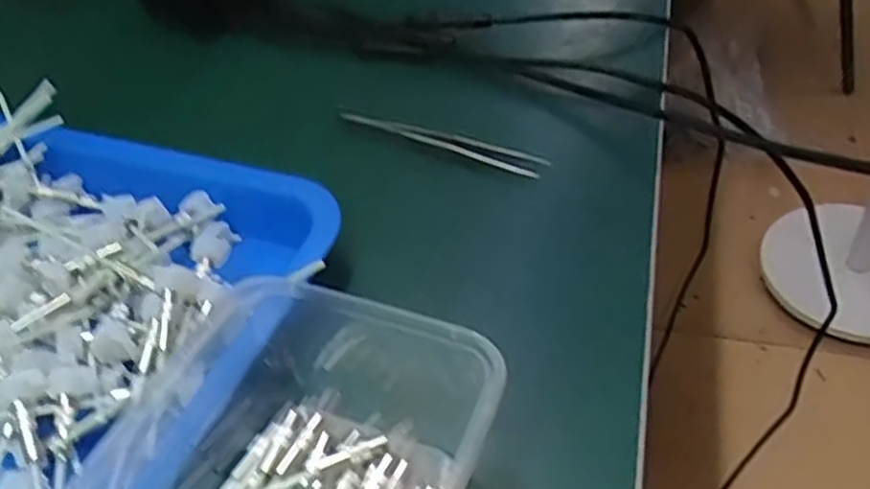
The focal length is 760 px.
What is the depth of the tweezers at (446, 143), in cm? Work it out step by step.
Edge pixels: (337, 111), (537, 169)
Physical span parallel to the image plane ≈ 11.8 cm
Span in the image = √((537 - 337)² + (169 - 111)²) = 208 px
Distance = focal length · physical span / span in the image = 760 · 11.8 / 208 = 43.1 cm
